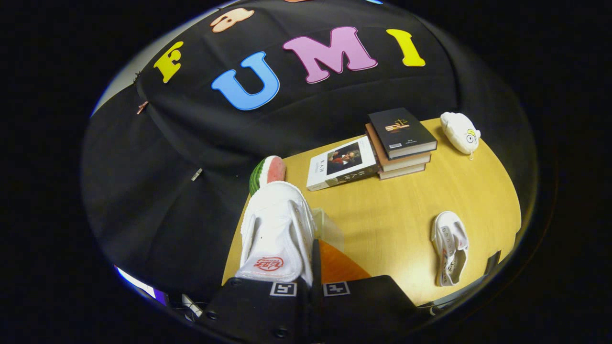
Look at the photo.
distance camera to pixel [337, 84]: 59 centimetres
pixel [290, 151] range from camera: 88 centimetres
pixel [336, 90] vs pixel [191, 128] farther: Pixel [191, 128]
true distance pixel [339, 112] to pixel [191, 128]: 89 centimetres
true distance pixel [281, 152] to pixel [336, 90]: 49 centimetres
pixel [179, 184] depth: 75 centimetres
